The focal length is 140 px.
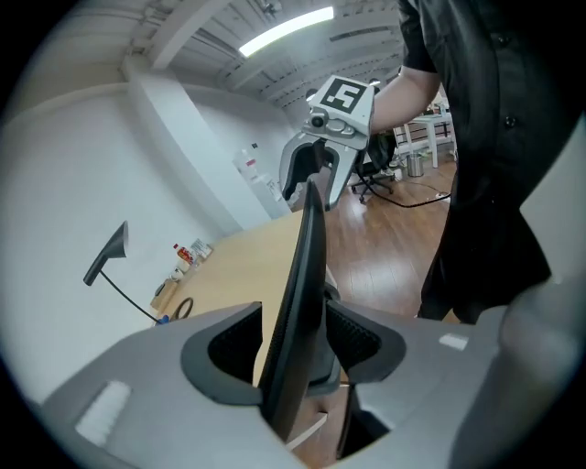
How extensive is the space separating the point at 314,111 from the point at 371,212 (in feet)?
5.454

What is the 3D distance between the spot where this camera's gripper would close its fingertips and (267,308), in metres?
0.308

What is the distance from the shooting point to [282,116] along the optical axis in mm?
4812

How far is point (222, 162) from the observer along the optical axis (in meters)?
1.301

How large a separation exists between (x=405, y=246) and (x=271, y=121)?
476.8 centimetres

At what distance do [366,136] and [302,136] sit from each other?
9.1cm

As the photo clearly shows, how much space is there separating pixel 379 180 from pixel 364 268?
1613 mm

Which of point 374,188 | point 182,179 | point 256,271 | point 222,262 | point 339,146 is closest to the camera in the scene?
point 339,146

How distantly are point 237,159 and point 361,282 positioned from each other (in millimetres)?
2093

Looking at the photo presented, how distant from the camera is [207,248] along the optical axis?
88.1 centimetres

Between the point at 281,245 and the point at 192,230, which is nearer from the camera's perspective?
the point at 281,245

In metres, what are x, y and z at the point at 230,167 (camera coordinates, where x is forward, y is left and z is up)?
(1.411, 0.707, 0.757)

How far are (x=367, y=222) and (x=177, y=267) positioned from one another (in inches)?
73.96

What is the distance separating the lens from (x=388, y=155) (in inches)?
58.63

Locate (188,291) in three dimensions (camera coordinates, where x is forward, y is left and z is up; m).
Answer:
(0.653, 0.604, -0.343)

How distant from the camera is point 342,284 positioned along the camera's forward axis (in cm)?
107.7

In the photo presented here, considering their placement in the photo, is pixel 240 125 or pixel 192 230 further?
pixel 240 125

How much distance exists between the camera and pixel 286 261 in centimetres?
47.5

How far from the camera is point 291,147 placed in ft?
0.600

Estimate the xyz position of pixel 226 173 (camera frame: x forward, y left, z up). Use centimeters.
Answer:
(133.2, 70.3, 64.2)

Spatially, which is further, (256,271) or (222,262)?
(222,262)

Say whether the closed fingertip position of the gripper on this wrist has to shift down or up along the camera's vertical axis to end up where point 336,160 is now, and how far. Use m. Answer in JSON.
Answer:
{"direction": "up", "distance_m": 0.149}

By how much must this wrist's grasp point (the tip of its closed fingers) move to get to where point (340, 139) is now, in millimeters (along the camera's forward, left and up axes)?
(51, -58, 181)

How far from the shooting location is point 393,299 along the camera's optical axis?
2.566 ft

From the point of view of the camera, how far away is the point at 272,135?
3423 millimetres

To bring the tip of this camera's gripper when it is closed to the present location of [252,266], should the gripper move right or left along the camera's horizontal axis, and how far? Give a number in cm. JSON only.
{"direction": "left", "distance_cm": 17.3}

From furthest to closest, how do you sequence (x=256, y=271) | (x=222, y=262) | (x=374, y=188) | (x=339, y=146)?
(x=374, y=188), (x=222, y=262), (x=256, y=271), (x=339, y=146)
